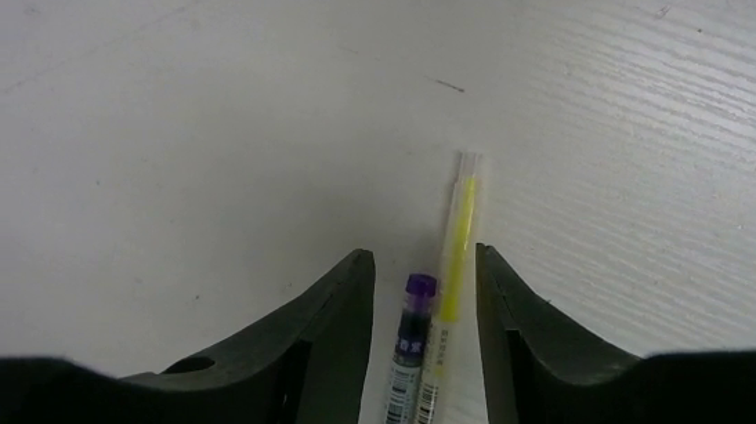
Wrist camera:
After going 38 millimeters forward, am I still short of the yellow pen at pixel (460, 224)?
No.
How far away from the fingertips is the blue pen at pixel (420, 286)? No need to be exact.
roughly 25 millimeters
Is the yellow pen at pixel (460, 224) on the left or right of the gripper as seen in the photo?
right
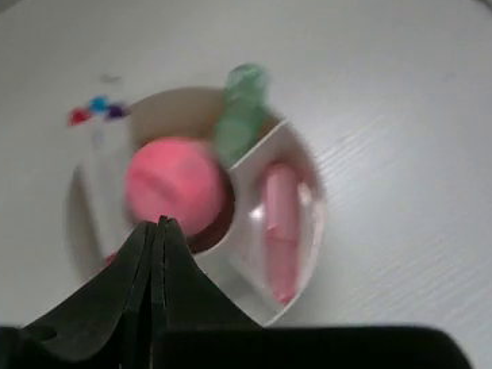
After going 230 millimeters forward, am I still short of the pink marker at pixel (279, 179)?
No.
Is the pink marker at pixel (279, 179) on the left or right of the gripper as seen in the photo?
right
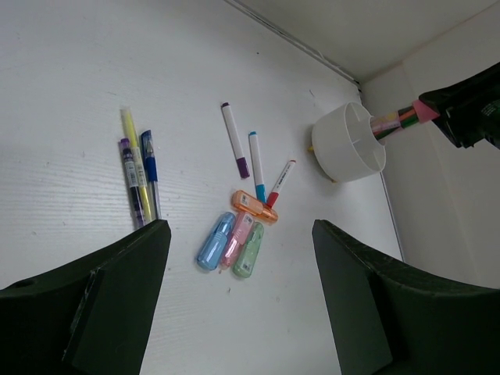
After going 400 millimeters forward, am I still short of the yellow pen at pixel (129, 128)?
No.
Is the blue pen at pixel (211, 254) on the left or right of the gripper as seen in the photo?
left
